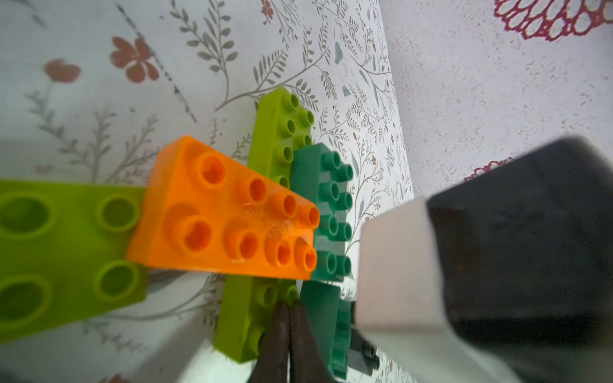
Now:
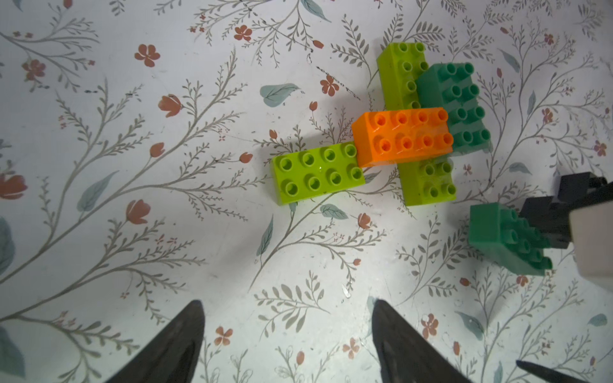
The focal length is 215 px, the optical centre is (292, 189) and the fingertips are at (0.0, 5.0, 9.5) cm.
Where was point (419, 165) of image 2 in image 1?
[254, 281]
